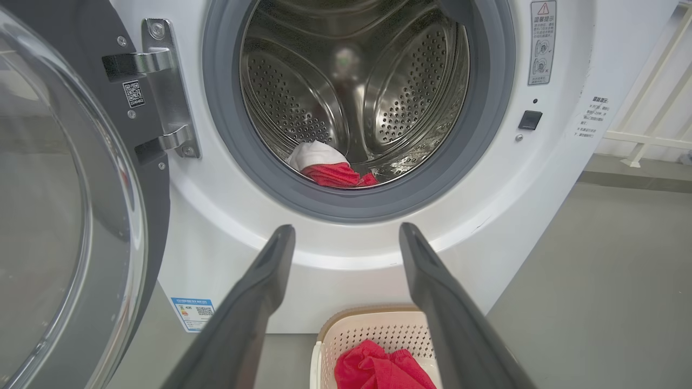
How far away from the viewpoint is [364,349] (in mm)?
444

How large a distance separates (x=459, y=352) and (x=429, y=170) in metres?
0.323

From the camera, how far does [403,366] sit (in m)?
0.426

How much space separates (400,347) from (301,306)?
20.4cm

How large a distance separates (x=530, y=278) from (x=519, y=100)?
0.592 meters

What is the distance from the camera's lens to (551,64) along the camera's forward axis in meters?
0.256

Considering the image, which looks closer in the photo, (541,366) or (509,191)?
(509,191)

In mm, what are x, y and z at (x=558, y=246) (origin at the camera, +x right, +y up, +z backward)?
(645, -172, -773)

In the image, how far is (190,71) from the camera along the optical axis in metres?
0.245

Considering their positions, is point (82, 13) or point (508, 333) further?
point (508, 333)

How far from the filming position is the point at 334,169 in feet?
1.310

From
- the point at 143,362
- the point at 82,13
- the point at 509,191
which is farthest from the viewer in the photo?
the point at 143,362

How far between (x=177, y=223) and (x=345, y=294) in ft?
0.882

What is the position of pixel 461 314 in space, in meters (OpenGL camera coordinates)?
(0.029, -0.031, -0.065)

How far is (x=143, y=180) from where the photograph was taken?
211 mm

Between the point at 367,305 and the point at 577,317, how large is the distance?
20.72 inches

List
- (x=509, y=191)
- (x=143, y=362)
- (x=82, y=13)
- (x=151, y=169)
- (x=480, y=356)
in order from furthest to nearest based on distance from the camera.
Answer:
(x=143, y=362)
(x=509, y=191)
(x=151, y=169)
(x=82, y=13)
(x=480, y=356)

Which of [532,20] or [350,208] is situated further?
[350,208]

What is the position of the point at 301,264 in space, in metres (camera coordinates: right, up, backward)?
(-0.062, -0.110, -0.387)

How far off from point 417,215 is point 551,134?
0.181 m

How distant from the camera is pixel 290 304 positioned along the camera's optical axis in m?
0.444

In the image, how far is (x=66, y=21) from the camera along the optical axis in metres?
0.145

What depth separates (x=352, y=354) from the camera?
1.470 ft
